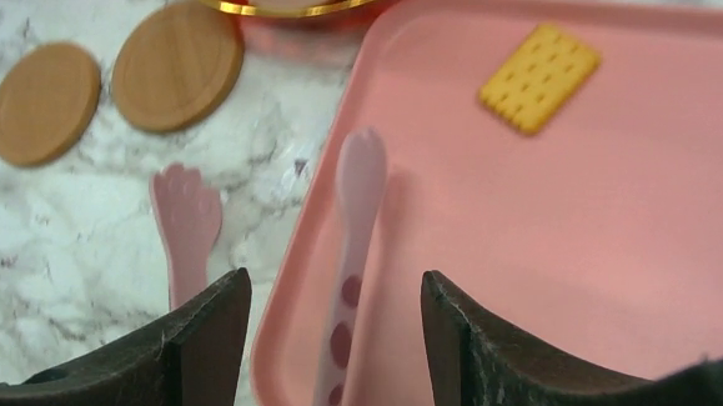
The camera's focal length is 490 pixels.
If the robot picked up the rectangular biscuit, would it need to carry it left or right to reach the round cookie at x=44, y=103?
Left
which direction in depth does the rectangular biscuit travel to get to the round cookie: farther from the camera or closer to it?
Farther
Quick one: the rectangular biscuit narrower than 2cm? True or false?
False
